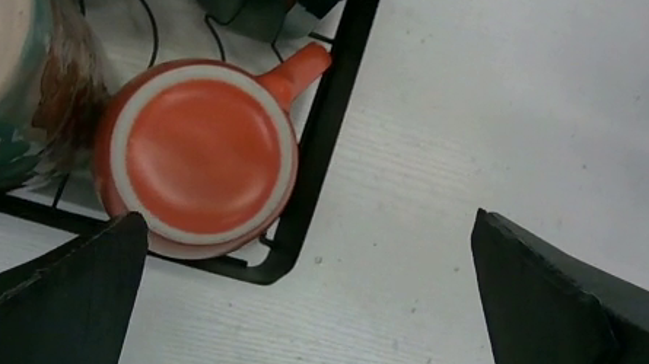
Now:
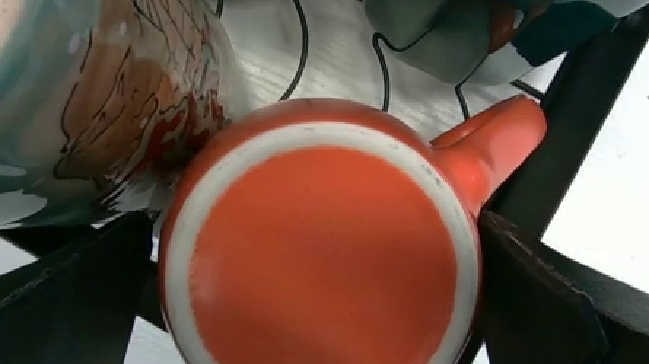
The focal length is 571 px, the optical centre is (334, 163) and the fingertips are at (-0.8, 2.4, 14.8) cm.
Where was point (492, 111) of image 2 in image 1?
[295, 55]
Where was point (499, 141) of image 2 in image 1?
[297, 68]
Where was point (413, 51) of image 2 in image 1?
[235, 23]
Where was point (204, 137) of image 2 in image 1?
[100, 105]
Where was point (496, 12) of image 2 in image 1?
out of view
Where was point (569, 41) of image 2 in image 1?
out of view
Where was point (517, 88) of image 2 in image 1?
[312, 38]
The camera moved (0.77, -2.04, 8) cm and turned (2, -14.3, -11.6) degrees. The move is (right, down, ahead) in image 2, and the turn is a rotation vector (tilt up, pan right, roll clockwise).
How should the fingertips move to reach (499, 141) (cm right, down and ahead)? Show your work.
Match in image 1: (297, 68)
Lens distortion: small
Corrected for the turn = (297, 68) rotated by (-2, 14.3, 11.6) degrees = (458, 96)
Shift in y = 96 - 141 = -45 px
Pixels from centre = 96 - 163 = -67 px
Depth = (focal length * move down - pixels from centre * move ahead) / shift = (571 * (-2.04) - (-67) * 8) / (-45) = (-1164.84 - (-536)) / (-45) = -628.84 / (-45) = 14.0 cm
Right of the camera = (x - centre x) * depth / focal length = (499 - 334) * 14.0 / 571 = 4.0 cm
Down from the camera = (y - centre y) * depth / focal length = (141 - 163) * 14.0 / 571 = -0.5 cm
Offset = (right, down, depth) - fingertips = (4.0, -0.5, 14.0) - (-0.8, 2.4, 14.8) = (4.8, -2.9, -0.8) cm
Between the fingers? no
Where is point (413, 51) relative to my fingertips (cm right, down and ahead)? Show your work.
Match in image 1: (235, 23)
Lens distortion: small
Corrected for the turn = (235, 23) rotated by (-2, 14.3, 11.6) degrees = (406, 42)
Shift in y = 42 - 51 = -9 px, too small to triangulate
Depth by eye ≈ 19.7 cm
Right of the camera = (x - centre x) * depth / focal length = (413 - 334) * 19.7 / 571 = 2.7 cm
Down from the camera = (y - centre y) * depth / focal length = (51 - 163) * 19.7 / 571 = -3.9 cm
Offset = (right, down, depth) - fingertips = (2.7, -3.9, 19.7) - (-0.8, 2.4, 14.8) = (3.5, -6.3, 4.9) cm
Between the fingers? no
